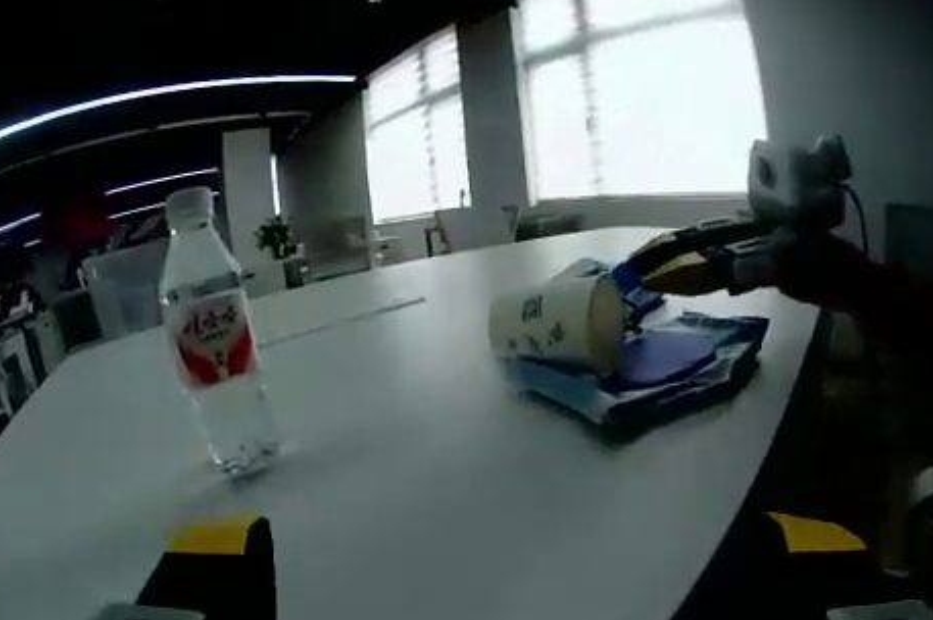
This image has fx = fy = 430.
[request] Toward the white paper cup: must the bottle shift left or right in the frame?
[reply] right
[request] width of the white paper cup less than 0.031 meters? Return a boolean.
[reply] false
